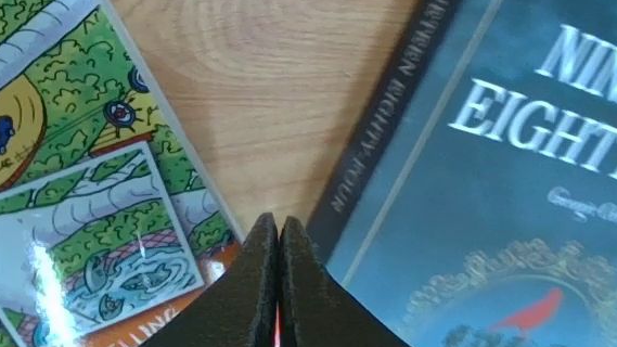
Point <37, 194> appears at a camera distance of 145 mm.
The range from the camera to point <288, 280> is 106 mm.
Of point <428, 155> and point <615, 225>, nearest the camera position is point <428, 155>.
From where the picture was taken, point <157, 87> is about 153 mm away.
